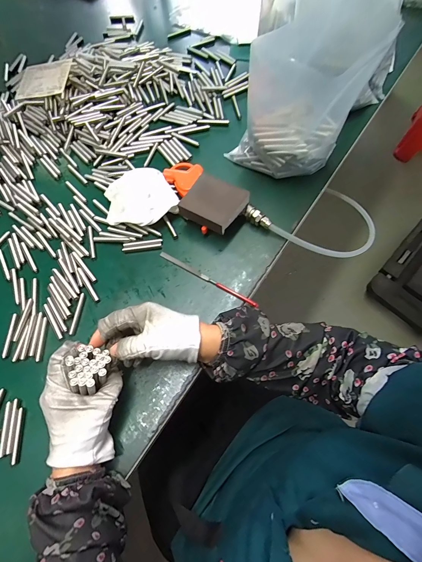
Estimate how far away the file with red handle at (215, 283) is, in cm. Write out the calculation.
Opposite edges: (160, 253), (258, 307)
Physical size ≈ 15.8 cm
Size in the image = √((258 − 160)² + (307 − 253)²) = 112 px
Focal length ≈ 280 px
Depth = focal length × physical size / size in the image = 280 × 15.8 / 112 = 39.5 cm
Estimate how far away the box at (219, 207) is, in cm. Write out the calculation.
Opposite edges: (187, 192), (269, 228)
Physical size ≈ 12.9 cm
Size in the image = √((269 − 187)² + (228 − 192)²) = 90 px
Depth = focal length × physical size / size in the image = 280 × 12.9 / 90 = 40.1 cm
